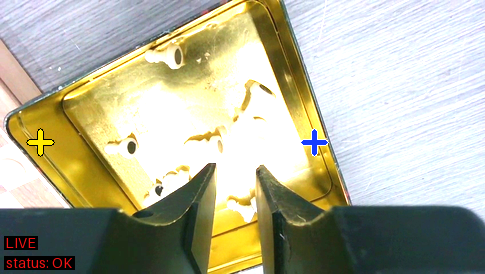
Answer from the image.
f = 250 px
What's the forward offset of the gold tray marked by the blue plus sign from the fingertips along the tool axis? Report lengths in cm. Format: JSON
{"result_cm": 4.4}
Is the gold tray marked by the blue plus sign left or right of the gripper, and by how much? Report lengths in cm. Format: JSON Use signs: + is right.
{"right_cm": 6.4}
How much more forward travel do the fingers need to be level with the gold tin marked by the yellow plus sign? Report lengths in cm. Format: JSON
{"result_cm": 1.7}
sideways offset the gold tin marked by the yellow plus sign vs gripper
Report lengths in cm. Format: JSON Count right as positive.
{"right_cm": -12.4}
